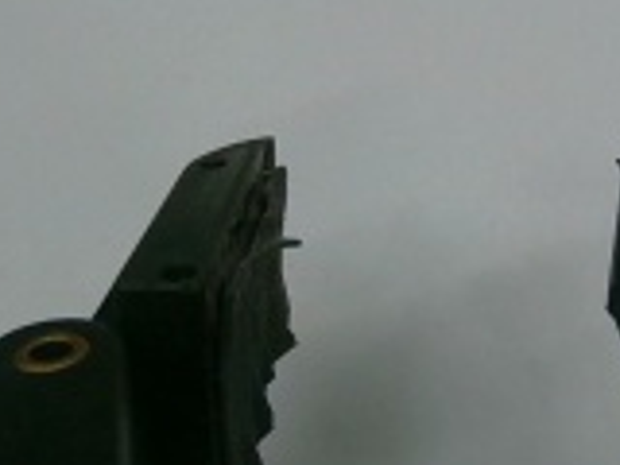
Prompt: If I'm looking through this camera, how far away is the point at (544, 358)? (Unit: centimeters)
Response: 15.4 cm

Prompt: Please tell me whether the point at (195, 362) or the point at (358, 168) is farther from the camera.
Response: the point at (358, 168)

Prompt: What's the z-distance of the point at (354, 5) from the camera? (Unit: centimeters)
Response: 20.7 cm

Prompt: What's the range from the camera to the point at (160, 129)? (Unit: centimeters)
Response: 19.0 cm

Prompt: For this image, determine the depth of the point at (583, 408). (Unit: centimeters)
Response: 14.8 cm

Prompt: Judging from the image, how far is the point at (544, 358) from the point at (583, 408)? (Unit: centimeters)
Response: 1.1 cm

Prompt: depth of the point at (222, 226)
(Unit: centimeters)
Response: 8.7 cm

